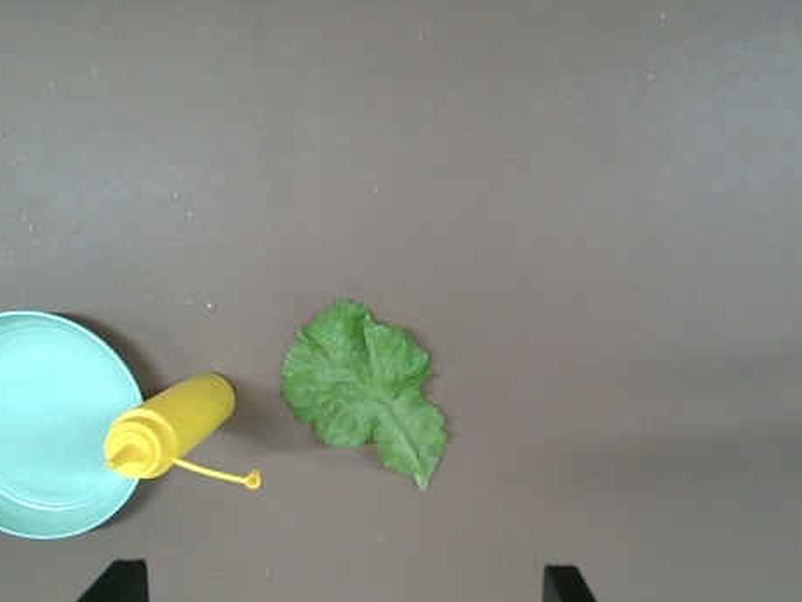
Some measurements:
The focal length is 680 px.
After a 180-degree roll of the camera about its lens axis, is the yellow squeeze bottle near 150,441 pictured to the right or left of the leaf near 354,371? Right
If I drag the yellow squeeze bottle near 150,441 straight toward the leaf, which way does it move in the image, right or left? Right
